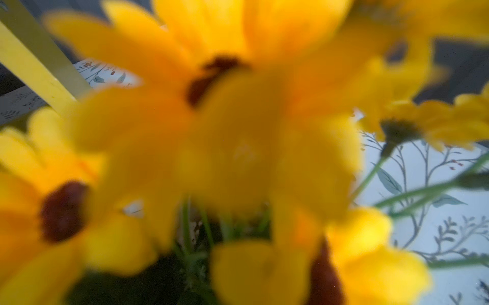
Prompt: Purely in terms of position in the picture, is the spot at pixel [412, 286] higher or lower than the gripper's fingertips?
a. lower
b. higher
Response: a

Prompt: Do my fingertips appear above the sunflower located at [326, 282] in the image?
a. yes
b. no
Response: a

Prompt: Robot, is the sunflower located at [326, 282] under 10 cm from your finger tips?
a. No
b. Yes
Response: b

